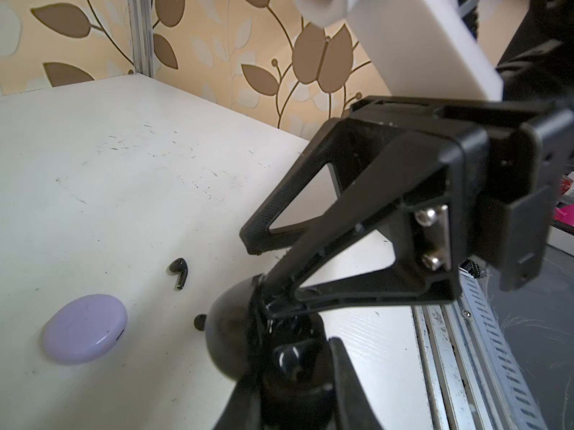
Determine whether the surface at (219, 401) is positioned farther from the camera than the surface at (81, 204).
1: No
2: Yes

1

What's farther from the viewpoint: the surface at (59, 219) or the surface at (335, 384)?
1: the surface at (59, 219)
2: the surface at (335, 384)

1

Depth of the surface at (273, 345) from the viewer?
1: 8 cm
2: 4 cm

1

